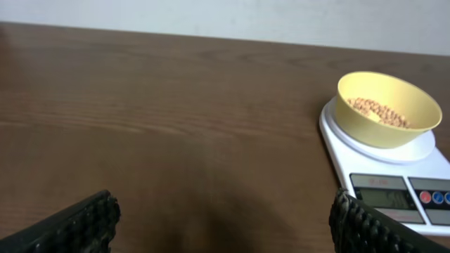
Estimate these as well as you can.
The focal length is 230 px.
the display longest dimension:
5 centimeters.
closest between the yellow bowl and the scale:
The scale.
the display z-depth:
25 centimeters.
